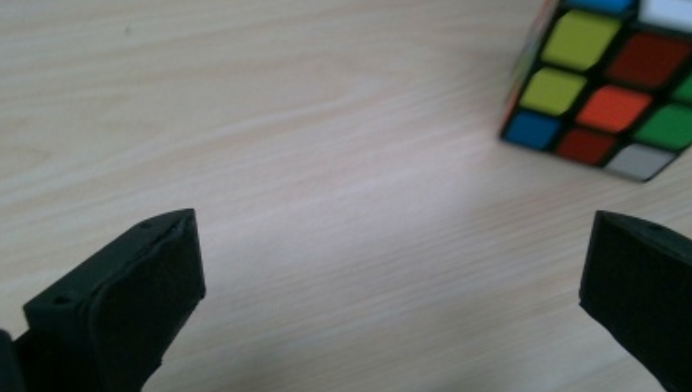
What distance is the spot at (x=398, y=132) from the camera at? In inches, please. Roughly is fine.
Answer: 6 inches
From this vantage point, how far off is the spot at (x=347, y=387)? In inches, please. Roughly is fine.
Answer: 4 inches
Which would the camera see as farther away: the spot at (x=687, y=234) or the spot at (x=218, y=85)?
Answer: the spot at (x=218, y=85)
Compute the depth of the spot at (x=380, y=121) in camera coordinates. In inches, please. Roughly is fine.
Answer: 6 inches
Tell me the distance between the camera and the spot at (x=414, y=374). In inches, please. Roughly is fine.
Answer: 4 inches
What is the depth value of the spot at (x=448, y=105)? In inches, please. Roughly is fine.
Answer: 6 inches
